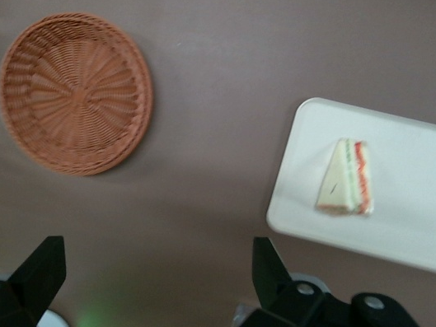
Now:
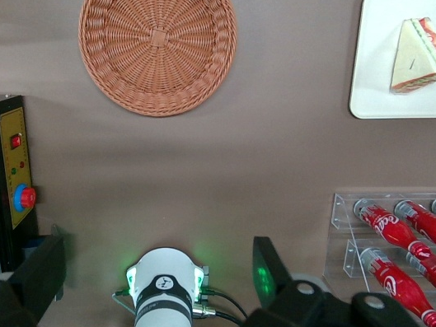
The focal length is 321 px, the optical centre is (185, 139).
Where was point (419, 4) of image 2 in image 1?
[357, 126]
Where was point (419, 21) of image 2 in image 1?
[356, 143]
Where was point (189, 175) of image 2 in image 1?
[86, 240]
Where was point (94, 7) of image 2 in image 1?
[21, 53]
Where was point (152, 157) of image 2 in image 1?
[53, 211]
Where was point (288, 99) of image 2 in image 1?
[202, 189]
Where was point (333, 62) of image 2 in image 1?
[257, 163]
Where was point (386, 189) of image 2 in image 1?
hidden
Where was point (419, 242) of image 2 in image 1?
out of view
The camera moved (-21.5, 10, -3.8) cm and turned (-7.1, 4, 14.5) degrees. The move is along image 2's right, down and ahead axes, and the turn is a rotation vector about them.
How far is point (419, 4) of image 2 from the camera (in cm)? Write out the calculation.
In image 1: (357, 126)
Lens distortion: small
Without the rotation = (357, 126) rotated by (7.1, -4, -14.5) degrees = (319, 48)
Shift in x = 319 − 419 = -100 px
Pixels from centre = 319 − 185 = 134 px
Depth = (focal length × move right − pixels from centre × move ahead) / shift = (321 × (-21.5) − 134 × (-3.8)) / (-100) = (-6901.5 − (-509.2)) / (-100) = -6392.3 / (-100) = 63.9 cm
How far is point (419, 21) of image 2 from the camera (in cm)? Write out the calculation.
In image 1: (356, 143)
Lens distortion: small
Without the rotation = (356, 143) rotated by (7.1, -4, -14.5) degrees = (321, 65)
Shift in x = 321 − 419 = -98 px
Pixels from centre = 321 − 185 = 136 px
Depth = (focal length × move right − pixels from centre × move ahead) / shift = (321 × (-21.5) − 136 × (-3.8)) / (-98) = (-6901.5 − (-516.8)) / (-98) = -6384.7 / (-98) = 65.1 cm
